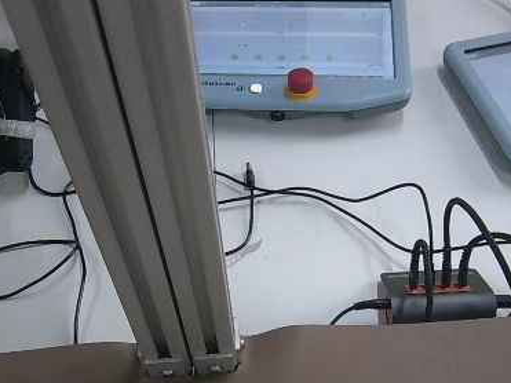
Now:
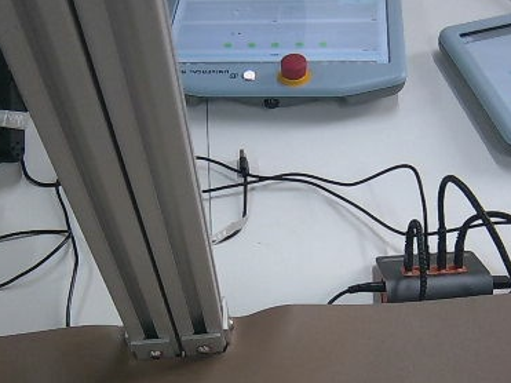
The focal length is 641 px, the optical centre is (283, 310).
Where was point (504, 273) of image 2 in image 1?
[508, 292]
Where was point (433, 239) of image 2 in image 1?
[437, 256]
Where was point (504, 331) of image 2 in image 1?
[510, 354]
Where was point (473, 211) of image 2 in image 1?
[478, 232]
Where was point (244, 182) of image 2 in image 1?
[250, 195]
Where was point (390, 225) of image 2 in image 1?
[395, 241]
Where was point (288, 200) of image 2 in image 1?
[294, 214]
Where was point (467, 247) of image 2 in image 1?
[471, 265]
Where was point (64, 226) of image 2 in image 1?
[71, 236]
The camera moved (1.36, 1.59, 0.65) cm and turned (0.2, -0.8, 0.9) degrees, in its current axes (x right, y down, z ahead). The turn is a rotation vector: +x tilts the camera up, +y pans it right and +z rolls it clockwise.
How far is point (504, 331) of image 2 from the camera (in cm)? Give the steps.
In image 1: (510, 354)
Lens distortion: small
With the camera's turn undone = (510, 354) rotated by (-0.2, 0.8, -0.9) degrees = (521, 353)
Shift in y = 353 - 331 = 22 px
Pixels from centre = 353 - 310 = 43 px
Depth = (focal length · move down - pixels from centre · move ahead) / shift = (641 · 1.59 - 43 · 0.65) / 22 = (1019.19 - 27.95) / 22 = 991.24 / 22 = 45.1 cm
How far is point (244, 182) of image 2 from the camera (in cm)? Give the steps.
In image 1: (250, 195)
Lens distortion: small
With the camera's turn undone = (250, 195) rotated by (-0.2, 0.8, -0.9) degrees = (257, 198)
Shift in y = 198 - 182 = 16 px
Pixels from centre = 198 - 310 = -112 px
Depth = (focal length · move down - pixels from centre · move ahead) / shift = (641 · 1.59 - (-112) · 0.65) / 16 = (1019.19 - (-72.8)) / 16 = 1091.99 / 16 = 68.2 cm
